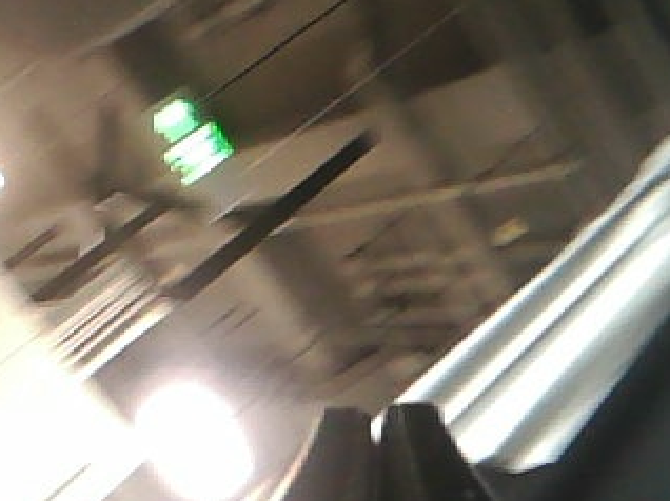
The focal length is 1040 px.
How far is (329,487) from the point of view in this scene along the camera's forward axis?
9.5 centimetres

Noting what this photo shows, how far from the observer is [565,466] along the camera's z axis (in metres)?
0.382

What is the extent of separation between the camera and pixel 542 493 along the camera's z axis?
372mm

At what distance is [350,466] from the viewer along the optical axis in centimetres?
9.8

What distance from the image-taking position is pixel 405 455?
10.1 centimetres

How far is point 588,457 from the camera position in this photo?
1.240ft

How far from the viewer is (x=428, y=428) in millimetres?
109

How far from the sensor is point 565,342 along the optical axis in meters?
1.396

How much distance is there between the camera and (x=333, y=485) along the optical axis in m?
0.095
